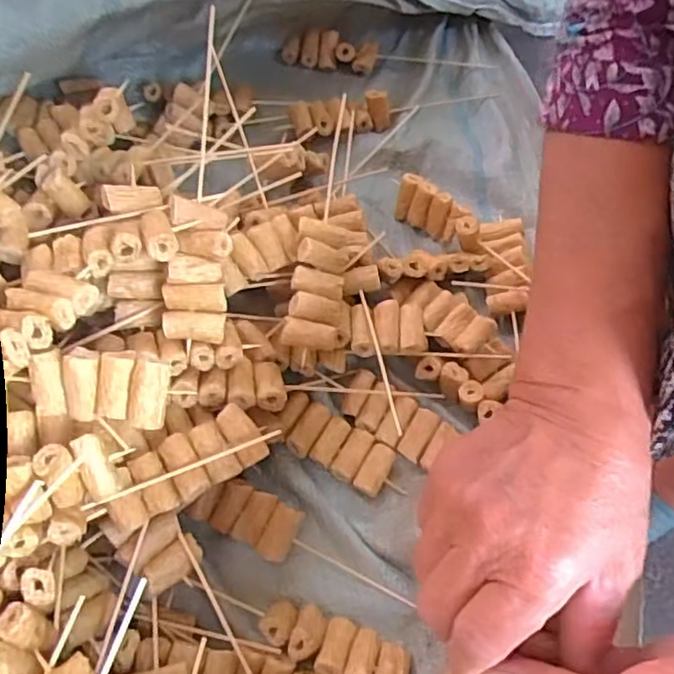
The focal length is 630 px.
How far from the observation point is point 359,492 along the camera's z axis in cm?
46.5

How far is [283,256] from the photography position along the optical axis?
0.477 metres

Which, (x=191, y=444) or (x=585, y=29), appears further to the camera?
(x=191, y=444)

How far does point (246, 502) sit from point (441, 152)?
14.97 inches

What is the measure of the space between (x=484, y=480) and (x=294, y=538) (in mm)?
211

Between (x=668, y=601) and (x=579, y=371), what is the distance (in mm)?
263

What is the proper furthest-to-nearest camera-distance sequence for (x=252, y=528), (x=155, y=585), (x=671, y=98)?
(x=252, y=528) > (x=155, y=585) > (x=671, y=98)

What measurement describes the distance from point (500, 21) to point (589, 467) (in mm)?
574

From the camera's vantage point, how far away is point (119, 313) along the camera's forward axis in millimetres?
422

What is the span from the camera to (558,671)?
0.797ft

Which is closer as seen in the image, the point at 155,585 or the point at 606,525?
the point at 606,525

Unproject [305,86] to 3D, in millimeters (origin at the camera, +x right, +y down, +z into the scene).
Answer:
(-35, -279, 698)

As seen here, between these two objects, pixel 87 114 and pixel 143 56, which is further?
pixel 143 56

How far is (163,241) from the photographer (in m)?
0.387

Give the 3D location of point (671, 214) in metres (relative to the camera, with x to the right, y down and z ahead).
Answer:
(0.142, -0.052, 0.266)

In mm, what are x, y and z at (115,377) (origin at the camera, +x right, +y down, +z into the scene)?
(-118, 22, 333)

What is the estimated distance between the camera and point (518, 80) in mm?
640

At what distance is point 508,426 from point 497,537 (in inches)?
1.97

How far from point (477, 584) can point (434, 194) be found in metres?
0.377

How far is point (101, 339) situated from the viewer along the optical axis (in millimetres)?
409

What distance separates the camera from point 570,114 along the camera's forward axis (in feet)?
0.941

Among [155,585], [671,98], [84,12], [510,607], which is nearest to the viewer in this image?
[510,607]

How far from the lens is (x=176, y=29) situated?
587 mm
